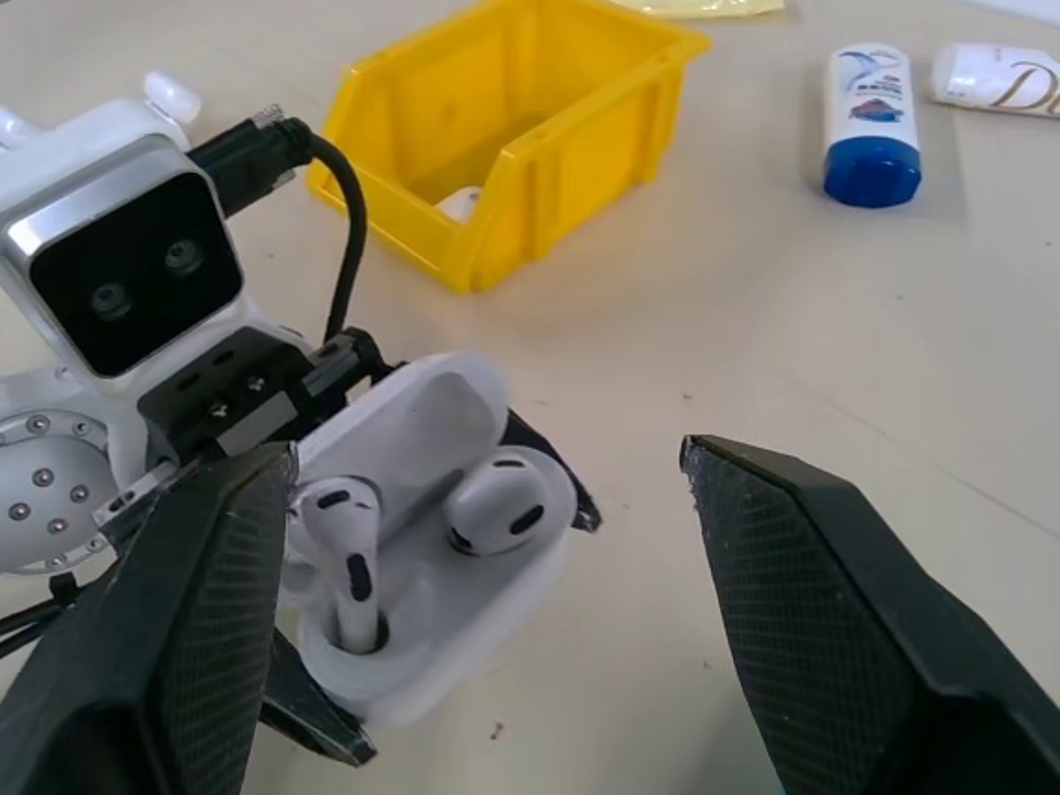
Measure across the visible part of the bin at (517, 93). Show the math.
Actual size ~ 13.1 cm
Edge pixels: (471, 8), (586, 218)
Apparent size = sqrt((586 - 471)**2 + (218 - 8)**2) = 239 px
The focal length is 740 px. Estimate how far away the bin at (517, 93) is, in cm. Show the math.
Depth = focal length * actual size / apparent size = 740 * 13.1 / 239 = 40.6 cm
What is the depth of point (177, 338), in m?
0.168
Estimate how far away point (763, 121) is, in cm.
45.0
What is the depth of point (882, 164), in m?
0.382
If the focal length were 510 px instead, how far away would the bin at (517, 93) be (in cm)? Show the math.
Depth = focal length * actual size / apparent size = 510 * 13.1 / 239 = 28.0 cm
